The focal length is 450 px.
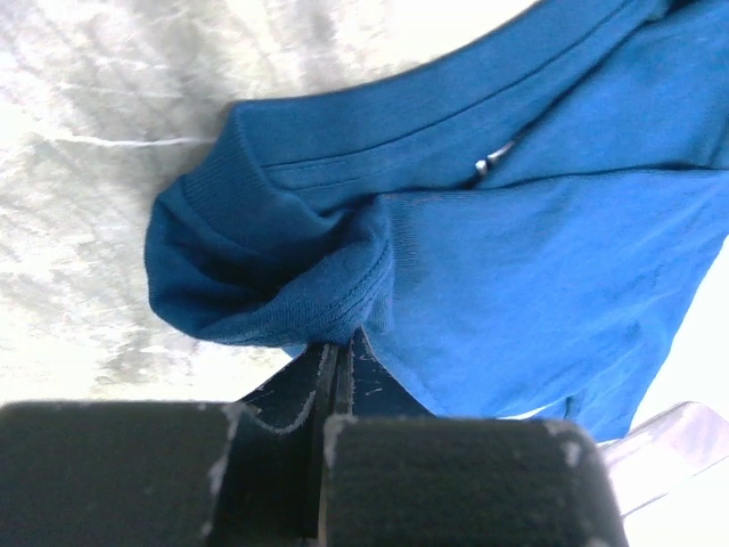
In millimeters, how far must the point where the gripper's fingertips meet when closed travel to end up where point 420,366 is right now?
70

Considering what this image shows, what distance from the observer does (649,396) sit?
1.764ft

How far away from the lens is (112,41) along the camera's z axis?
0.089 meters

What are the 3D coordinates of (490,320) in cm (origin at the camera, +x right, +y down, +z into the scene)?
(5.8, 2.0, 20.2)

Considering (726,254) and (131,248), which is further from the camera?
(726,254)

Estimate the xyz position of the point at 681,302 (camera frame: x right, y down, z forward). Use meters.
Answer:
(0.205, 0.017, 0.283)

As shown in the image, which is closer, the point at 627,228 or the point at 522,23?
the point at 522,23

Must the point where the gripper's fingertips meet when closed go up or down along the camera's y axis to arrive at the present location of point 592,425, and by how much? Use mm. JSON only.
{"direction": "down", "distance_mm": 131}

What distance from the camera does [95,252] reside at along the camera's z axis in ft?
0.394

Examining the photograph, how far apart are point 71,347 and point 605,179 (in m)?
0.194

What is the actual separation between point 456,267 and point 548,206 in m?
0.040

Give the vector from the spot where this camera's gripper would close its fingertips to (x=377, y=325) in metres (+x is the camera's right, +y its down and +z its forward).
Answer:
(0.011, 0.000, 0.012)

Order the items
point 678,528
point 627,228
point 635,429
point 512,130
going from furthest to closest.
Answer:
1. point 678,528
2. point 635,429
3. point 627,228
4. point 512,130

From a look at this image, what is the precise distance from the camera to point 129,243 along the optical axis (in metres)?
0.122

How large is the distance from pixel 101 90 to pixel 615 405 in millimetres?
465

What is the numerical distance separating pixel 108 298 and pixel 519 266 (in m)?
0.150

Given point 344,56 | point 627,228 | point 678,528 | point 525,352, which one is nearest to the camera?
point 344,56

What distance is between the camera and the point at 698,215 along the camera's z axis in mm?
208

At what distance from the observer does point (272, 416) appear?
0.071 metres

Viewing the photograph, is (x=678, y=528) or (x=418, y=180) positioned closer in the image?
(x=418, y=180)

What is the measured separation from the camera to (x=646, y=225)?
0.194 meters

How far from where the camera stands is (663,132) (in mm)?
164

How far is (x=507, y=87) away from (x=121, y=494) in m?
0.135

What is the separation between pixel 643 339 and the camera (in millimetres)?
294

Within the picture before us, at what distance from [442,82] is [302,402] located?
0.303 feet

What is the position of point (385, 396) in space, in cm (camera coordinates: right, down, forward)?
(0.4, 2.3, 8.4)

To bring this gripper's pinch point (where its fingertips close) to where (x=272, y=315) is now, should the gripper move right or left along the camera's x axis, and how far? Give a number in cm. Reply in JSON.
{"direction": "left", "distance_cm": 2.0}
